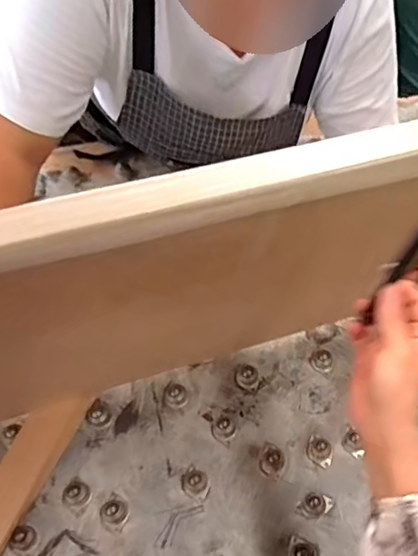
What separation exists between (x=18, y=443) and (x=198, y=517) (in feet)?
0.770

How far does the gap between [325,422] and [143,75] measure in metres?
0.498

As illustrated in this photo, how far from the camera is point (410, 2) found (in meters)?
2.364

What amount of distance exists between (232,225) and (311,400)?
1.023 feet

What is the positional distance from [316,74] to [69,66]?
313 mm

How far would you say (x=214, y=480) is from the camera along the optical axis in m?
0.599

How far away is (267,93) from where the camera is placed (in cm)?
77.1

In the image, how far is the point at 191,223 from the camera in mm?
433

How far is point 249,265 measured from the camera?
508mm

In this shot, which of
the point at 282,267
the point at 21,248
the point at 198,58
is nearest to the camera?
the point at 21,248

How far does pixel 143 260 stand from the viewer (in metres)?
0.483

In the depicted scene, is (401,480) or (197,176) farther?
(197,176)

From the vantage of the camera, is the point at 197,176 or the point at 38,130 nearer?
the point at 197,176

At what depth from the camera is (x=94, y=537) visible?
1.866 ft

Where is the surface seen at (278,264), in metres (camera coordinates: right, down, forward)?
(0.070, -0.010, 0.524)

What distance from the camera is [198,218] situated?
43.0cm

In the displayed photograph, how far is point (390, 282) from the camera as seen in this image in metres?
0.400

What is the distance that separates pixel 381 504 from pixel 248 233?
0.249 meters

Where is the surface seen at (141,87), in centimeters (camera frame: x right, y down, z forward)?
(-7.9, -23.3, 76.6)

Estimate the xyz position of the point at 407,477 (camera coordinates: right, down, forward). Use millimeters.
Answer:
(148, 148, 352)

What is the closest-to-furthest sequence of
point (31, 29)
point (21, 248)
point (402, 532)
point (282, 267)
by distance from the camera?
point (402, 532) → point (21, 248) → point (282, 267) → point (31, 29)

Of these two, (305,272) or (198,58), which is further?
(198,58)

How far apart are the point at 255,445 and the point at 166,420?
0.393 ft
